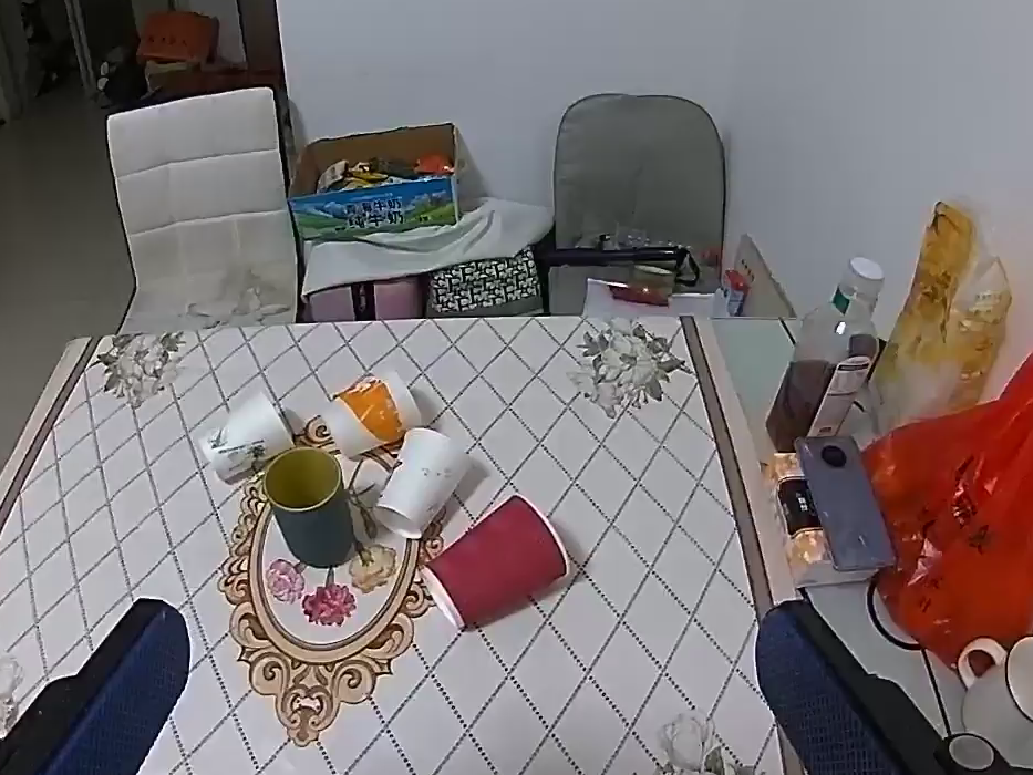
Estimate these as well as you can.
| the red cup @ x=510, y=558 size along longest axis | 11.5 cm |
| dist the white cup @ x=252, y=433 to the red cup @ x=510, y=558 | 30.0 cm |
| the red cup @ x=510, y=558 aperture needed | 8.0 cm |
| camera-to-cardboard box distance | 130.5 cm |
